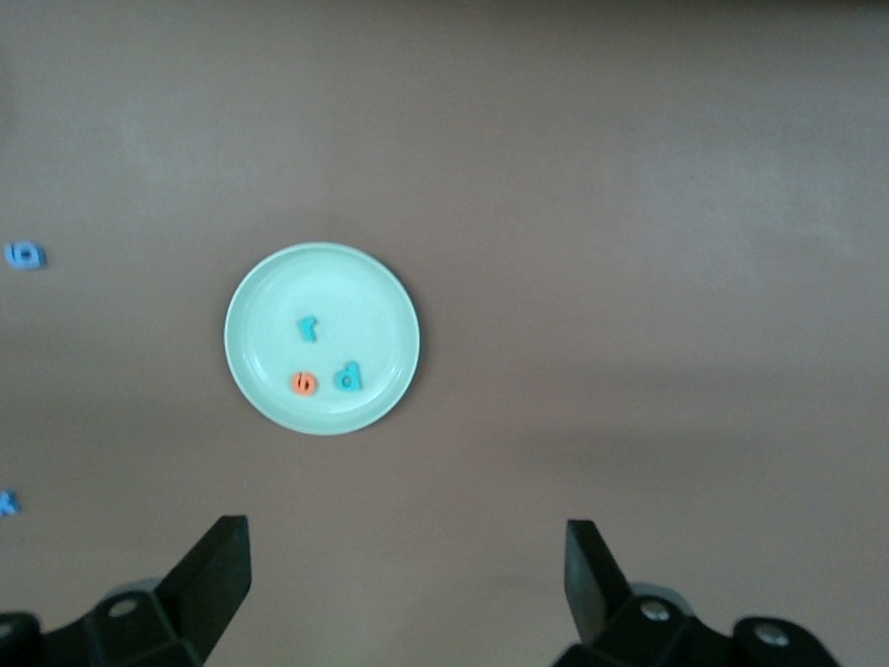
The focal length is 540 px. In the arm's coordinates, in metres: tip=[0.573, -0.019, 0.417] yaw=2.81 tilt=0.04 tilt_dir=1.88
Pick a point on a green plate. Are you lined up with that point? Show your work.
Green plate: at (363, 355)
Spot straight below the gripper: (425, 334)
Gap right in the picture ≈ -0.067 m
Gap up in the picture ≈ -0.021 m
Picture right, in the arm's axes = (cos(yaw), sin(yaw)) = (cos(2.81), sin(2.81)) = (-0.946, 0.326)
Picture up, in the arm's axes = (-sin(yaw), cos(yaw)) = (-0.326, -0.946)
Move = gap right · picture right + gap up · picture up = -0.067 · (-0.946, 0.326) + (-0.021) · (-0.326, -0.946) = (0.070, -0.002) m
Target = tip + move = (0.573, -0.019) + (0.070, -0.002) = (0.643, -0.021) m
Distance to move = √(0.070² + (-0.002)²) = 0.070 m
Lined up (within 0.02 m)? 0.070 ≥ 0.02, so no
